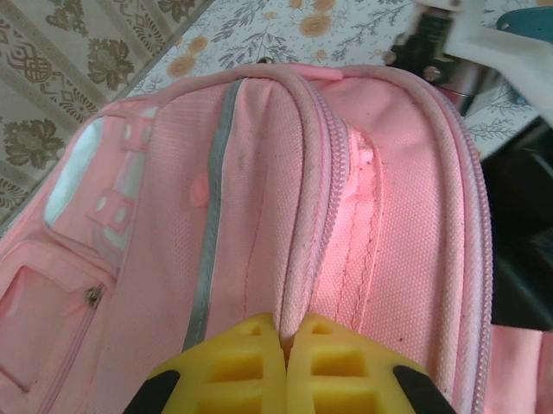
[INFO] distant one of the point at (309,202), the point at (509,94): The point at (509,94).
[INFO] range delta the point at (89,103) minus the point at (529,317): 32 centimeters.
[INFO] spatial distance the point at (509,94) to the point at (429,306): 33 centimeters.
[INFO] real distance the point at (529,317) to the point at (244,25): 46 centimeters.
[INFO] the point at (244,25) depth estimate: 45 centimeters.
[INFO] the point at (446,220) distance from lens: 9 centimeters.
